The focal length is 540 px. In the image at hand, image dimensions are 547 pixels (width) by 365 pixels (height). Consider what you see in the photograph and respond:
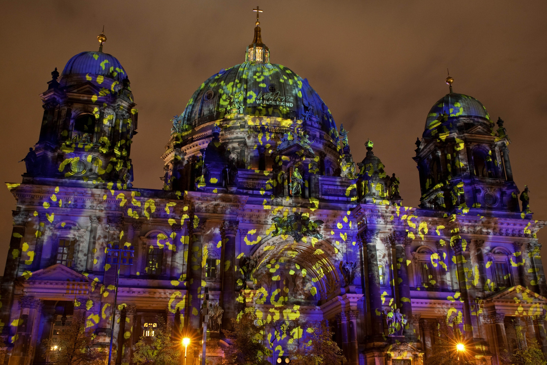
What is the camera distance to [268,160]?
162 feet

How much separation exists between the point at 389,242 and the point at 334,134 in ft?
62.1

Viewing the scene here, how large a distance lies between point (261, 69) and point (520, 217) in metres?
29.7

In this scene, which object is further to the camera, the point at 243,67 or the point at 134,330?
the point at 243,67

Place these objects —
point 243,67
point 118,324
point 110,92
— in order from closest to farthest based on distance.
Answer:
point 118,324 < point 110,92 < point 243,67

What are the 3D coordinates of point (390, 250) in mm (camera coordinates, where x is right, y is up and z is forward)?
(9029, -5190, 41392)

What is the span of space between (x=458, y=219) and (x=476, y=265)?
389 centimetres

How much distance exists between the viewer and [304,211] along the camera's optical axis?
135ft

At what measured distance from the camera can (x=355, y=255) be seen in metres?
41.6

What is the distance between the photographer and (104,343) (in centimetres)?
3413

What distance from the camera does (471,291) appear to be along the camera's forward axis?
41654 millimetres

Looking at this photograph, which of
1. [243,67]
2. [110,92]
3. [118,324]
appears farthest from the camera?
[243,67]

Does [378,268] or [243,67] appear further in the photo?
[243,67]

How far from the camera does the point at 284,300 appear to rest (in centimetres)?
4488

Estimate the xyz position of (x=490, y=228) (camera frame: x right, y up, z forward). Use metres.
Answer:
(17.73, -3.74, 44.07)

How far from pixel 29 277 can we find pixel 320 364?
64.7 feet

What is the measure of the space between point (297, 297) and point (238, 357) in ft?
48.0

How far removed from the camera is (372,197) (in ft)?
136

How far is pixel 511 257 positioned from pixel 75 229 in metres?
34.0

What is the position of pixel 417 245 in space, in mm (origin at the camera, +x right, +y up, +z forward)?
(11664, -5071, 43566)

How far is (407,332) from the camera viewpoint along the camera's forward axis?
38.1 m

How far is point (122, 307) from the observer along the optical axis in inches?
1429
